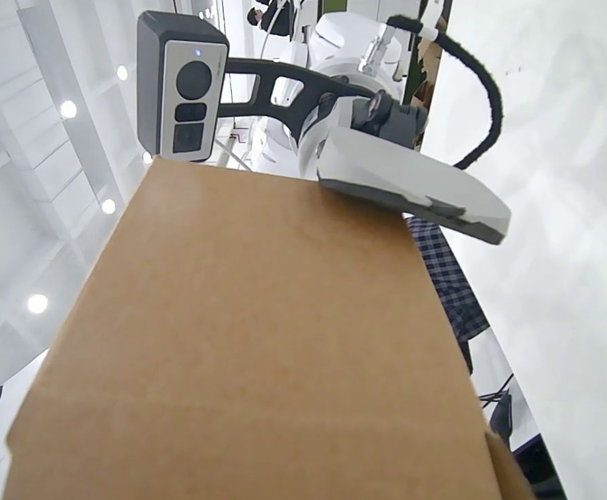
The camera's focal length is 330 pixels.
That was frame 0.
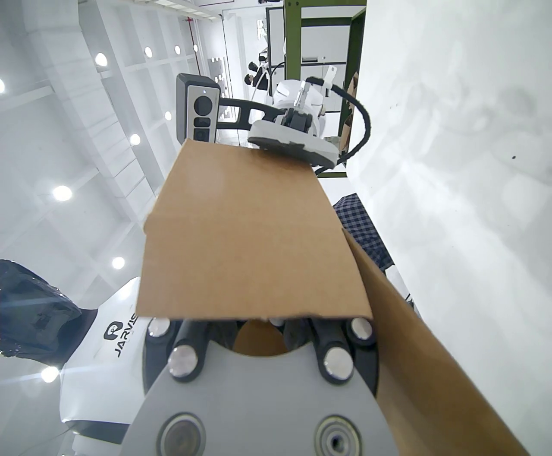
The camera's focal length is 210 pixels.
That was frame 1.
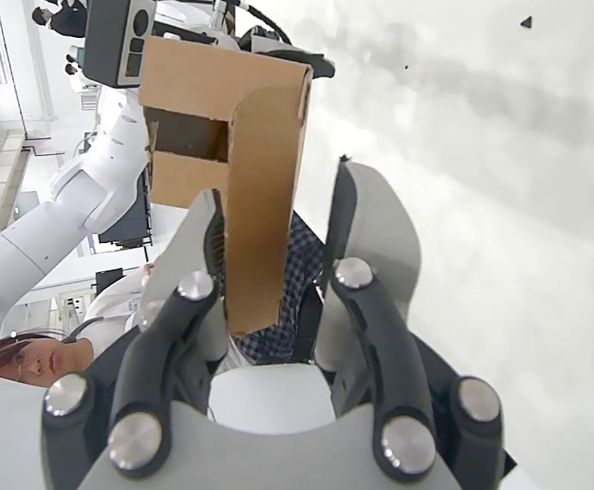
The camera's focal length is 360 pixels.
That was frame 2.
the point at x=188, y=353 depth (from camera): 7.6 cm
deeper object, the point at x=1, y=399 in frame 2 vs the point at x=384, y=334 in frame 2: the point at x=1, y=399 in frame 2
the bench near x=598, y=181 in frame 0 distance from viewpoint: 24.8 cm
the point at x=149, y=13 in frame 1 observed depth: 413.9 cm
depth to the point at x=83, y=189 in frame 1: 353.0 cm
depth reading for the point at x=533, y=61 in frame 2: 21.4 cm
